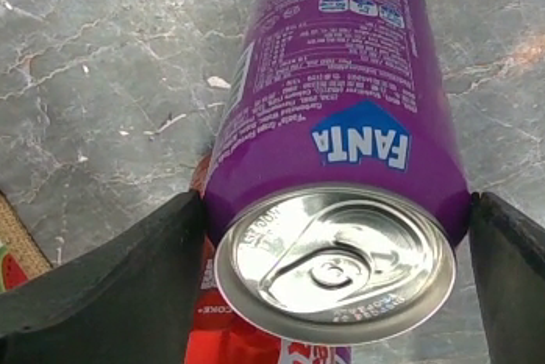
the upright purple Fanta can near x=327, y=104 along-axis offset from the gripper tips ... 1 cm
